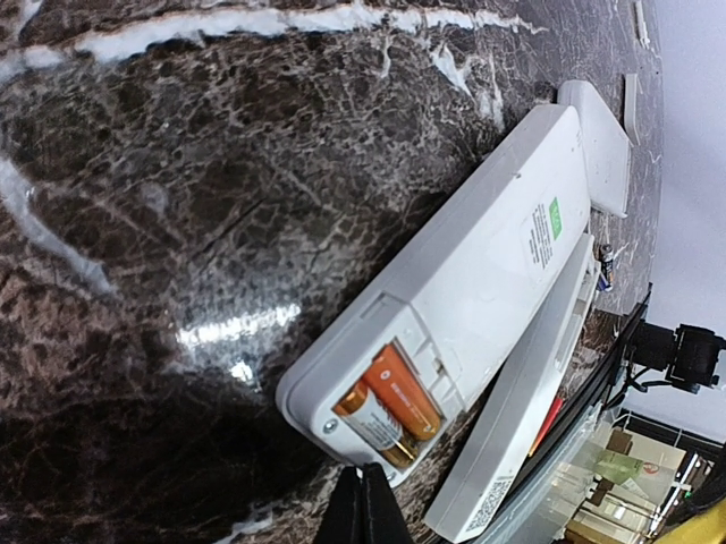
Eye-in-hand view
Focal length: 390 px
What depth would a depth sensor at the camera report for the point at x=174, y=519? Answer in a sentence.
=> From where the picture was taken, the point at x=174, y=519 is about 7.1 cm away.
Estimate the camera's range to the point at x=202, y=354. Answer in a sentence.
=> The scene depth at the point at x=202, y=354 is 7.0 cm.
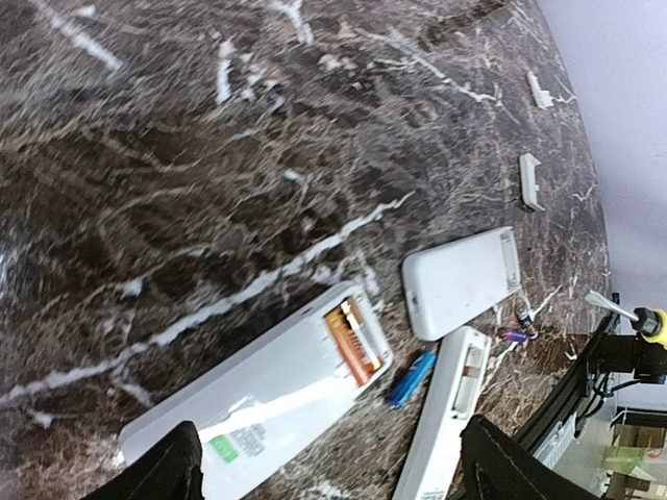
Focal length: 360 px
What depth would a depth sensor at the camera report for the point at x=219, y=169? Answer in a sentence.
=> From where the picture was taken, the point at x=219, y=169 is about 15.8 cm away.
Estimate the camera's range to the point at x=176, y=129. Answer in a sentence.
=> The scene depth at the point at x=176, y=129 is 14.8 cm.
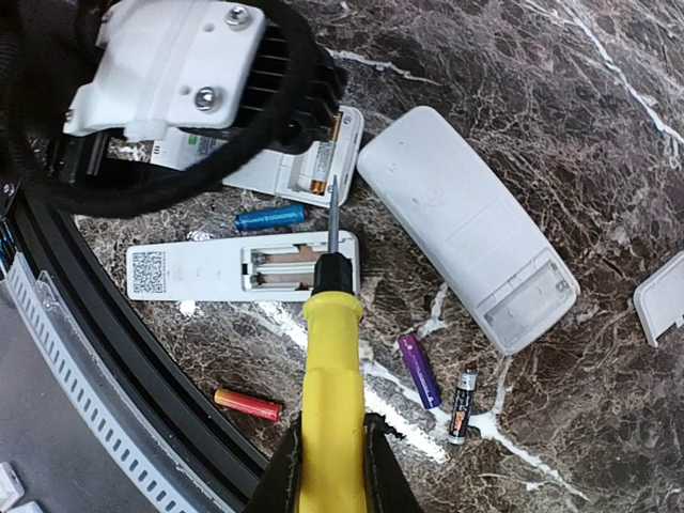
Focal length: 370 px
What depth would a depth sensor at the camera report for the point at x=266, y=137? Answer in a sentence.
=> From where the picture was taken, the point at x=266, y=137 is about 7.1 cm away.
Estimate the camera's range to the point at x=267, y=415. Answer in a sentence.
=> The scene depth at the point at x=267, y=415 is 19.9 cm.
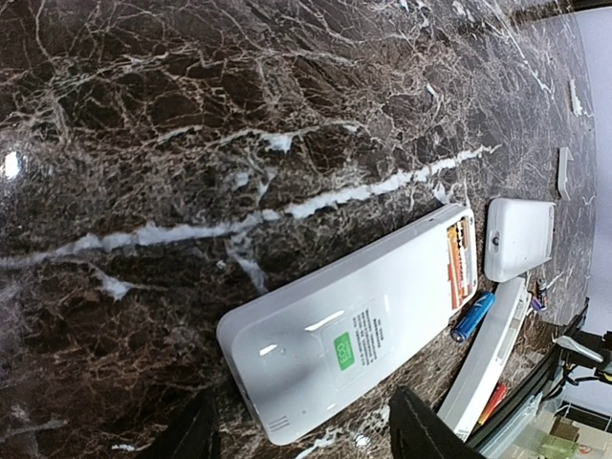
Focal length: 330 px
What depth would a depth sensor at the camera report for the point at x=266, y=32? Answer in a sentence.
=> From where the picture was taken, the point at x=266, y=32 is about 10.2 cm away.
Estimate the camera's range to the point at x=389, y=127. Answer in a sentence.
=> The scene depth at the point at x=389, y=127 is 13.5 cm.
